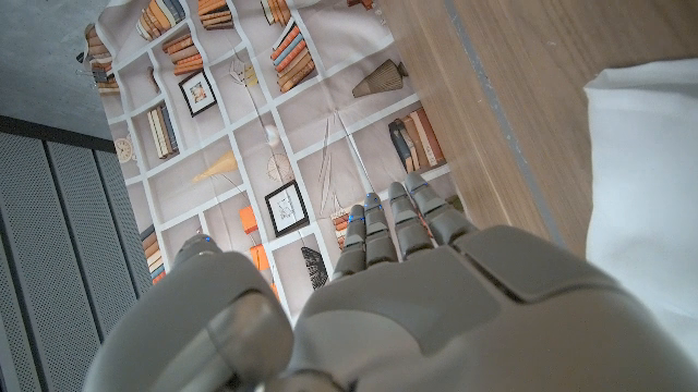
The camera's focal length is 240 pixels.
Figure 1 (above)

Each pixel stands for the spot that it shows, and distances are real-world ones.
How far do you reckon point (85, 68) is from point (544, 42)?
121.2 cm
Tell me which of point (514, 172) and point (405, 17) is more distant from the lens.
Point (405, 17)
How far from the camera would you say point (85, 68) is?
80.0 cm
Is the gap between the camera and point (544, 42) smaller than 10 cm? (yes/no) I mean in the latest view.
No
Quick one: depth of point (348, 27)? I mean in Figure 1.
60.4 cm
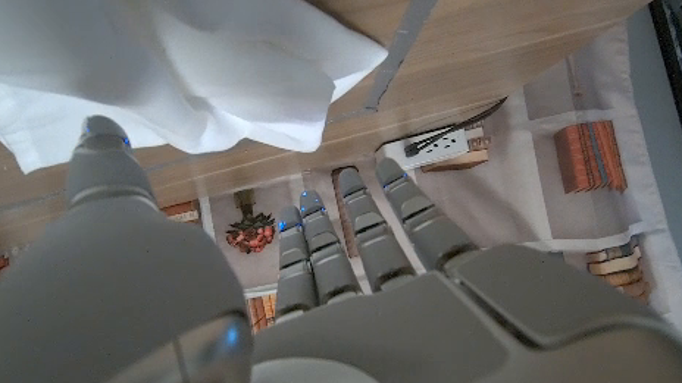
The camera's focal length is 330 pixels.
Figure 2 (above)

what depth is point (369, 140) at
52.5 cm
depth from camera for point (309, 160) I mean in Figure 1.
61.3 cm
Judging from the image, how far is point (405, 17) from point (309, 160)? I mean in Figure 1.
34.0 cm
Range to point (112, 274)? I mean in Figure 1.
120.1 cm
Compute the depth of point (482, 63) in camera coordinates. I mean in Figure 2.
33.7 cm
